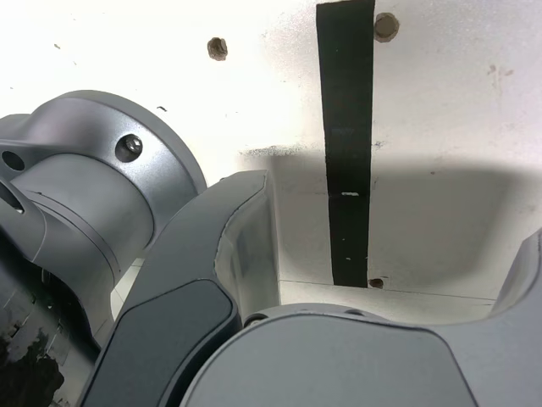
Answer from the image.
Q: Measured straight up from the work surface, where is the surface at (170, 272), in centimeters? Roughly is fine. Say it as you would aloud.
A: nine centimetres
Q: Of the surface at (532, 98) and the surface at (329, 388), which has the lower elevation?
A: the surface at (532, 98)
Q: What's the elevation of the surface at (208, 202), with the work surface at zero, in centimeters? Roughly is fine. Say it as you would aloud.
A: six centimetres
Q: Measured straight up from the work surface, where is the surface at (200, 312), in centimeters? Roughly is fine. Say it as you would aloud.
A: ten centimetres
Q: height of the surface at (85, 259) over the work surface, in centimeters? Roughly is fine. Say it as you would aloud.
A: seven centimetres
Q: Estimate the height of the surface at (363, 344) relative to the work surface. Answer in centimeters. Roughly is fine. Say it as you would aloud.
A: ten centimetres
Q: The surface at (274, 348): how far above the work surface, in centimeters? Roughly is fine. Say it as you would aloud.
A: eleven centimetres
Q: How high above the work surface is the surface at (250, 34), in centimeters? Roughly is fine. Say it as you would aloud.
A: zero centimetres
